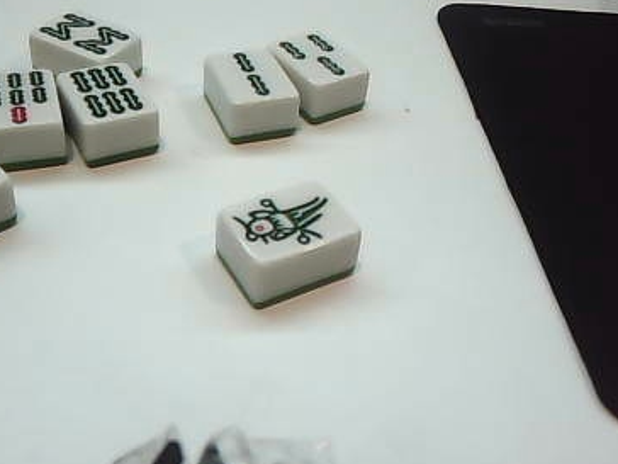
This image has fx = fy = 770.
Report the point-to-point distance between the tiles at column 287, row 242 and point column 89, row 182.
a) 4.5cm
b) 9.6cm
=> b) 9.6cm
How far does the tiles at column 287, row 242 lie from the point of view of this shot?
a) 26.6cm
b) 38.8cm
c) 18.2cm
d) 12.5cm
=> a) 26.6cm
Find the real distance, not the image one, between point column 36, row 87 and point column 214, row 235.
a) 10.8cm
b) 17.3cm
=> a) 10.8cm
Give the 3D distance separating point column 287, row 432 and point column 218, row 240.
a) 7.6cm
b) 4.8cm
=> a) 7.6cm
